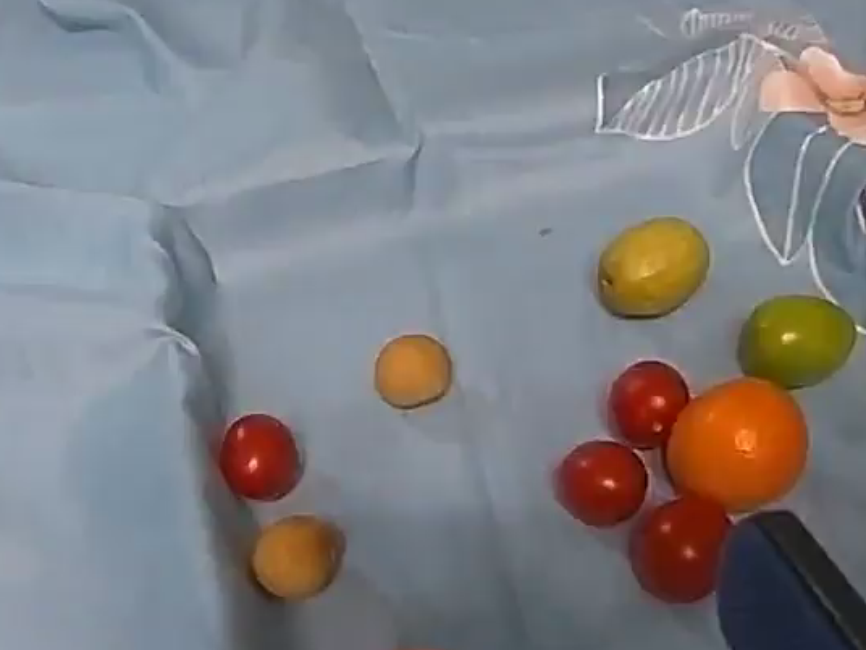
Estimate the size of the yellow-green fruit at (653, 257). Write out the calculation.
True size ≈ 3.7 cm
Edges: (653, 219), (653, 317)
Size in pixels = 317 - 219 = 98 px
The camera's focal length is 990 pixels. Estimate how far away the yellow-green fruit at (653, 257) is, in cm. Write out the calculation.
Distance = focal length × true size / size in pixels = 990 × 3.7 / 98 = 37.4 cm
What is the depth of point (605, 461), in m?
0.299
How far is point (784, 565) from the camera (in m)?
0.091
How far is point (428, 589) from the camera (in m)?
0.297
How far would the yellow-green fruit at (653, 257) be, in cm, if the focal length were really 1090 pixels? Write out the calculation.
Distance = focal length × true size / size in pixels = 1090 × 3.7 / 98 = 41.2 cm
